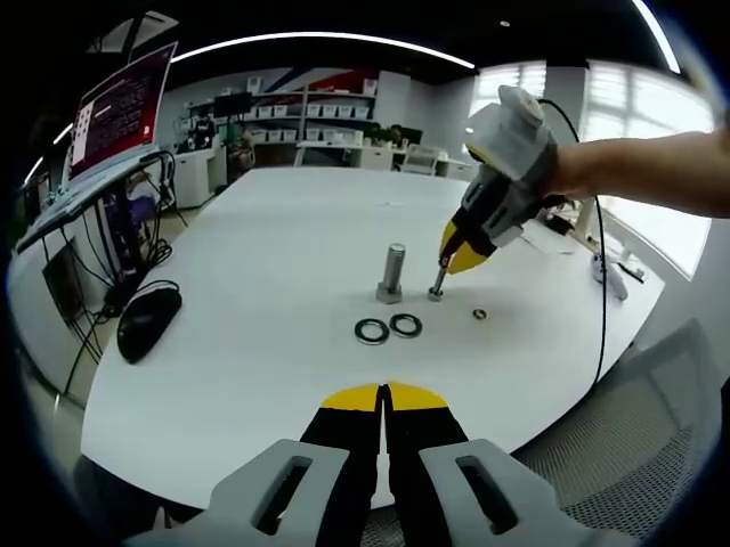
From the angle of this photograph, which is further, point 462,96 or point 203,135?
point 462,96

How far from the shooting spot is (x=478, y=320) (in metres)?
0.276

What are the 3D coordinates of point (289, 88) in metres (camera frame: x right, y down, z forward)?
(-1.940, -4.069, 3.751)

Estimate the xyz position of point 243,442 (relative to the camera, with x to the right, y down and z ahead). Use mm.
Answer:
(-100, 122, 125)

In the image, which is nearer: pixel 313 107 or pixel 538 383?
pixel 538 383

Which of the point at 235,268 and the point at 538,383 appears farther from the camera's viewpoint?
the point at 235,268

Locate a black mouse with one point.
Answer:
(148, 319)

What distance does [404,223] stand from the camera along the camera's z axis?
51.1 centimetres

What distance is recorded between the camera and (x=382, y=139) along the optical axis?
3150mm

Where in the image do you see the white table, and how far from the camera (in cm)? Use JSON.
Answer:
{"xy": [262, 239], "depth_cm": 37.8}

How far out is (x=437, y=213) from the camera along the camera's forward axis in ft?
2.017

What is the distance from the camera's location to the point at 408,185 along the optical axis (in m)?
0.882

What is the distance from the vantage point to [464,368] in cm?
21.4

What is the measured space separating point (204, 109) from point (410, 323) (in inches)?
207.01

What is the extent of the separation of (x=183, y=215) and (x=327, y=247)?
131.08 inches

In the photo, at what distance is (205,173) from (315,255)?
3.658 m

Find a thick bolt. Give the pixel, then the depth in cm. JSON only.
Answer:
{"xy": [392, 271], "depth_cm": 27.1}

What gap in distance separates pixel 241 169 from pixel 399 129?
278.7 cm

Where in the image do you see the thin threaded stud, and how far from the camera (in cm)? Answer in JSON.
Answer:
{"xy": [437, 280], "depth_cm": 29.4}

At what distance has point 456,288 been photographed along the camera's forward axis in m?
0.327

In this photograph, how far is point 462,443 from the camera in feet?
0.190

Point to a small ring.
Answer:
[480,312]
